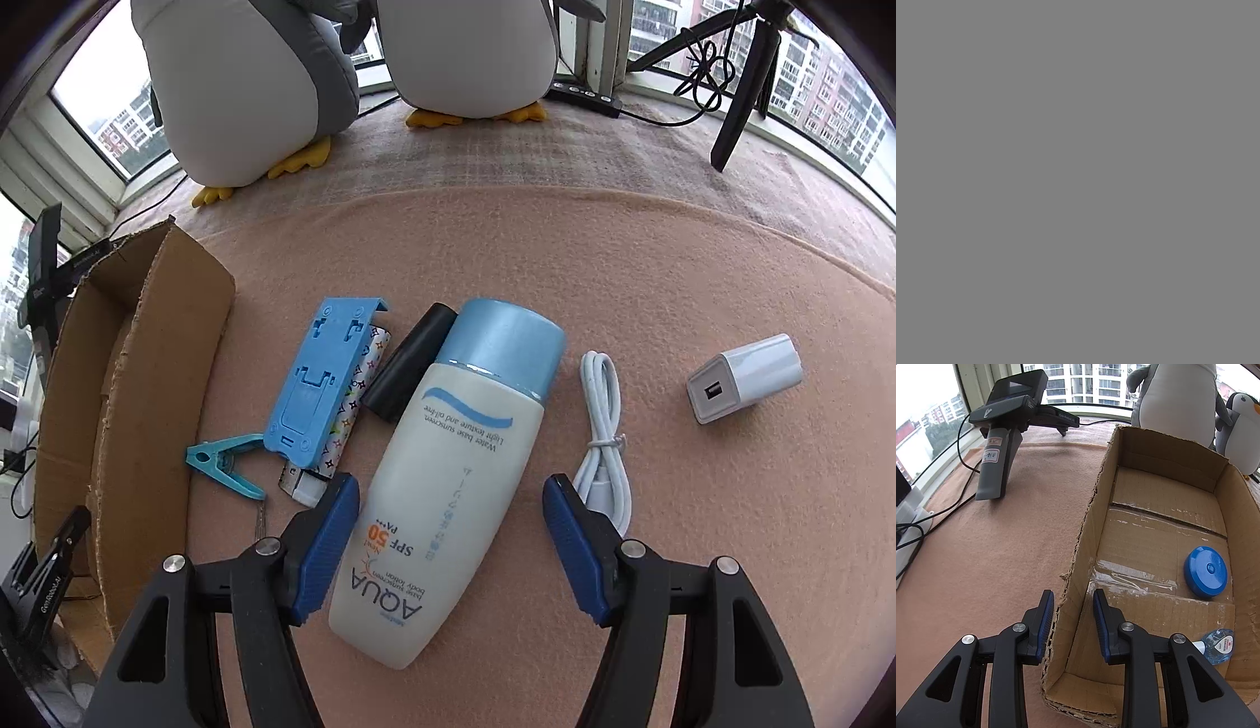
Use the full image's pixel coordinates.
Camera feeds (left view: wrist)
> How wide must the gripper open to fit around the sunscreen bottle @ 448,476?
1.8 inches.
